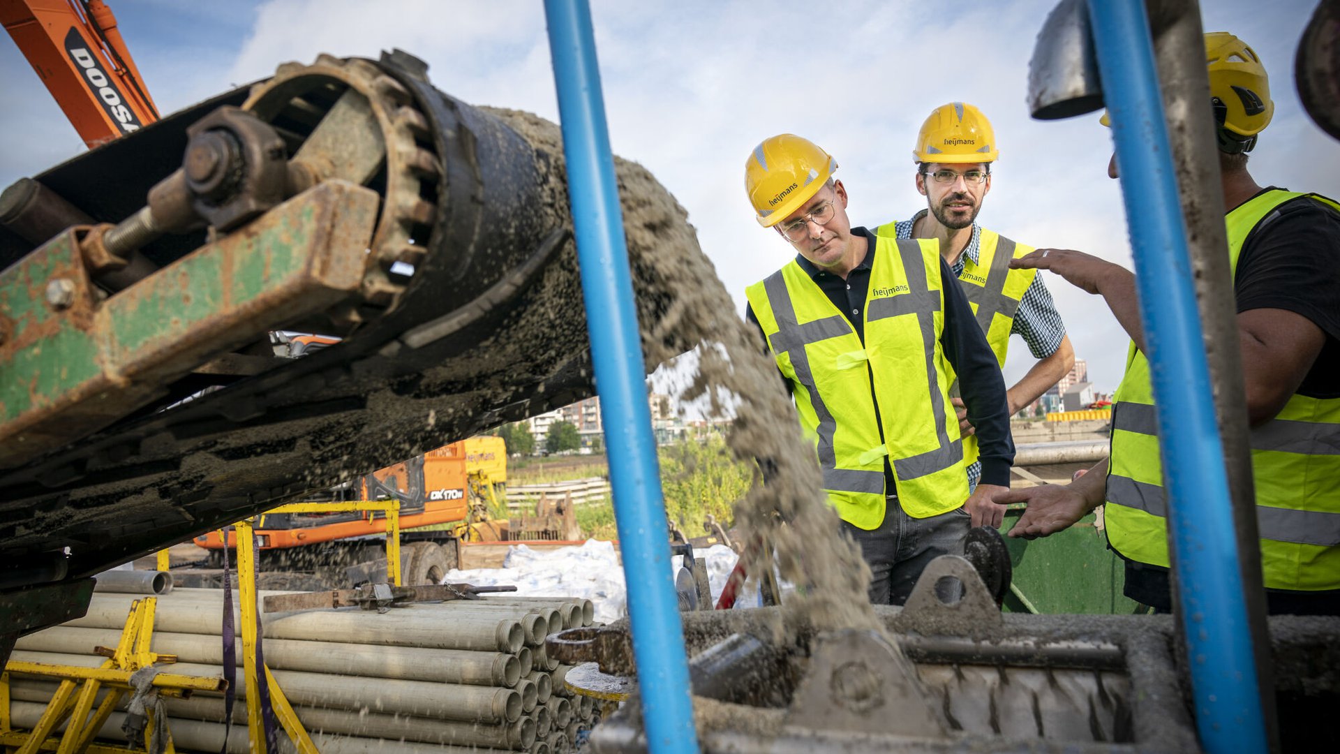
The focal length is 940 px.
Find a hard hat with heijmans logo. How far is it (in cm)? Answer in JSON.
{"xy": [784, 176], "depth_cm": 227.6}
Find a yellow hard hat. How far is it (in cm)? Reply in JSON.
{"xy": [1234, 90], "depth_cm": 152.3}
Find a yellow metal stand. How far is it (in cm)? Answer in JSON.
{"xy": [252, 616], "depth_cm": 297.3}
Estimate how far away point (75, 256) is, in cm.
97.5
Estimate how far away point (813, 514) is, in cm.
130.1
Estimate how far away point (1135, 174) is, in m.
0.853
